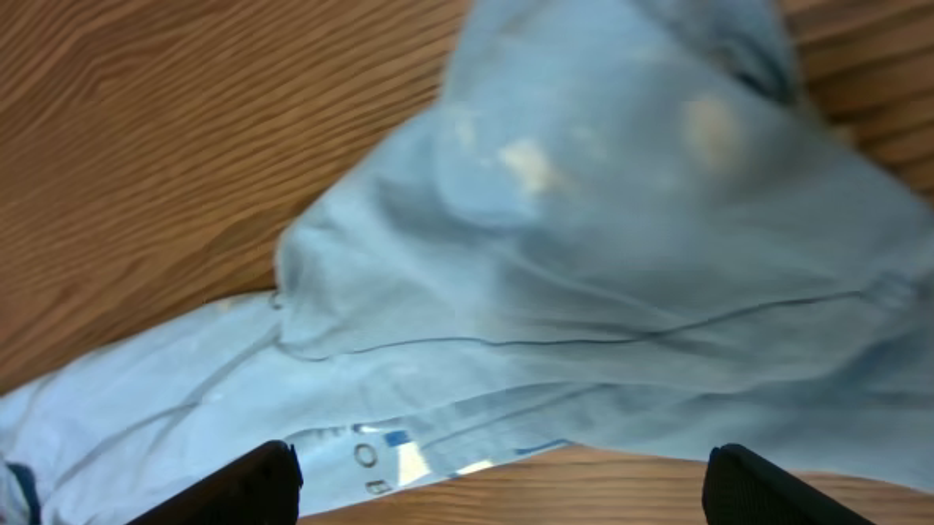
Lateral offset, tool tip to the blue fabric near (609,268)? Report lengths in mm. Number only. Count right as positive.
34
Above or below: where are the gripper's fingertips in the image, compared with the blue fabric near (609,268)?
below
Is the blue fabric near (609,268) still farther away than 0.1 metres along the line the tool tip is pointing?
no
